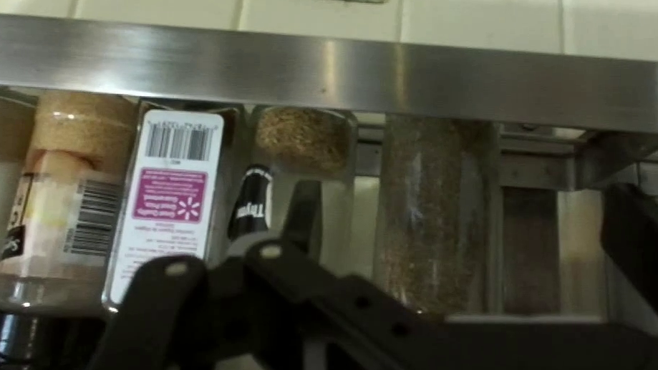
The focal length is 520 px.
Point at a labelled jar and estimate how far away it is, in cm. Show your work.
Pixel: (50, 276)
Opposite edges: (16, 195), (117, 214)
Apparent size = sqrt((117 - 16)^2 + (214 - 195)^2) = 103 px
Actual size: about 3.6 cm
Depth = focal length * actual size / apparent size = 520 * 3.6 / 103 = 18.2 cm
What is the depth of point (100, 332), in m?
0.186
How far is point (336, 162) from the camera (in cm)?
19.5
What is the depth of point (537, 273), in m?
0.226
